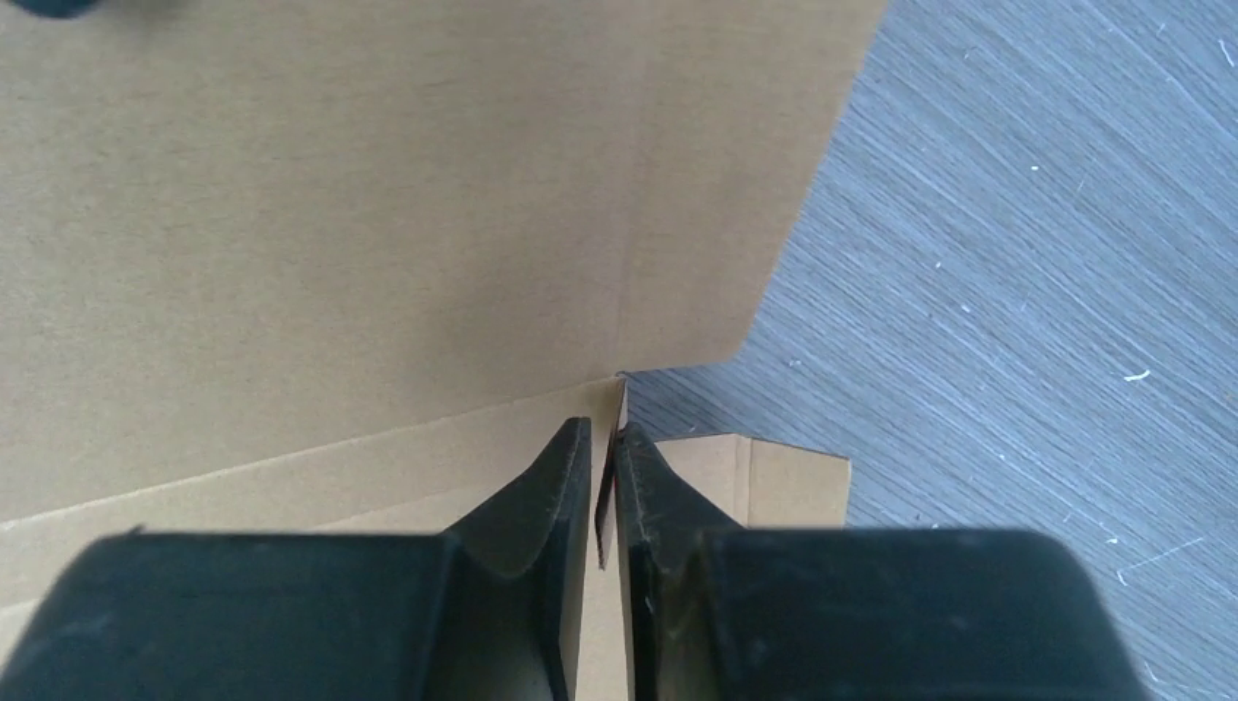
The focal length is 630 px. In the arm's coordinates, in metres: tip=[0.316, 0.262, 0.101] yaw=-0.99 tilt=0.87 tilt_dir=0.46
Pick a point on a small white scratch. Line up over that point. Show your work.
Small white scratch: at (1197, 541)
Spot straight below the gripper: (569, 403)
Offset right in the picture ≈ 0.282 m
Offset up in the picture ≈ -0.066 m
Picture right, in the arm's axes = (cos(yaw), sin(yaw)) = (cos(-0.99), sin(-0.99)) = (0.549, -0.836)
Picture up, in the arm's axes = (-sin(yaw), cos(yaw)) = (0.836, 0.549)
Move = offset right × picture right + offset up × picture up = 0.282 × (0.549, -0.836) + (-0.066) × (0.836, 0.549) = (0.100, -0.272) m
Goal = tip + move = (0.316, 0.262) + (0.100, -0.272) = (0.416, -0.010) m
Length of the move = √(0.100² + (-0.272)²) = 0.290 m
Already lined up (within 0.02 m)? 0.290 ≥ 0.02, so no
